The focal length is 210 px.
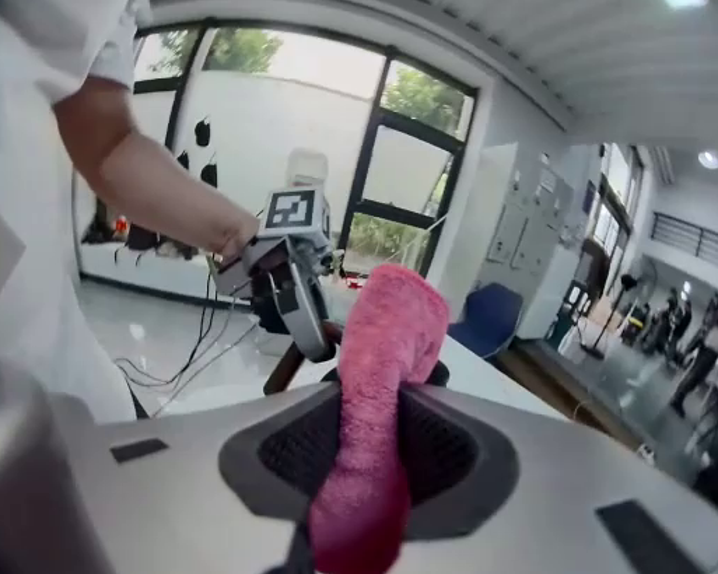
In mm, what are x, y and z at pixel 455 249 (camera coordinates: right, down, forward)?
(853, -324, 1734)

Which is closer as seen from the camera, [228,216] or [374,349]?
[374,349]

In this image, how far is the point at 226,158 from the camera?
146.3 centimetres

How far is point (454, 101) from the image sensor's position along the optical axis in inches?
59.43

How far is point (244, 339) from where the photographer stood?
144.3cm

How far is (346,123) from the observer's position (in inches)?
59.37

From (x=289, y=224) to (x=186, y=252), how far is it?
73.70 inches

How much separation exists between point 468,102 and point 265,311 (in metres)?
2.537

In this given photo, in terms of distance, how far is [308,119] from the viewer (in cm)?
145.4

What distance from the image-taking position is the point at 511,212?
1280mm

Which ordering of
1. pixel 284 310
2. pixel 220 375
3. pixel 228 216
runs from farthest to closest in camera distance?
pixel 220 375
pixel 228 216
pixel 284 310

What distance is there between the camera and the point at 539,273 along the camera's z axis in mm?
1570

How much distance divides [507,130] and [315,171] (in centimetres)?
181.0

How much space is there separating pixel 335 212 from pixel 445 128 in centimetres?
136.4

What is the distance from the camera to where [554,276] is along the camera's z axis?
160.4 centimetres

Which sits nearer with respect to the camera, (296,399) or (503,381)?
(296,399)

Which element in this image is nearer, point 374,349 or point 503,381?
point 374,349

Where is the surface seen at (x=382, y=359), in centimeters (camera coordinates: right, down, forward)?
(1.1, 3.4, 9.8)

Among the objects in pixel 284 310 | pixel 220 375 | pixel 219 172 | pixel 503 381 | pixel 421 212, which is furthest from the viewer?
pixel 421 212

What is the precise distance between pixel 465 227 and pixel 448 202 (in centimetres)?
40.9

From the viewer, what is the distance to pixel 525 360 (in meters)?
1.719

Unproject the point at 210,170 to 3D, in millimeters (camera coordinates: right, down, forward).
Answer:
(-1273, -970, 1442)

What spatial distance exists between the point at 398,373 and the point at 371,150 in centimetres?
190.1
